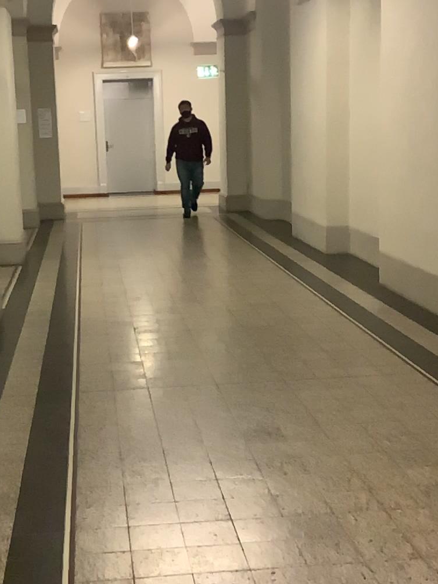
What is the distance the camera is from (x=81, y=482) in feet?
13.0

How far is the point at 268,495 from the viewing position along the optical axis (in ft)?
12.6

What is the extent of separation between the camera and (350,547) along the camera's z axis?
11.0ft

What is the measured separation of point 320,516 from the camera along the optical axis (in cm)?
362

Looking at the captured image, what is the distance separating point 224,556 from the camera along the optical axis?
331 centimetres
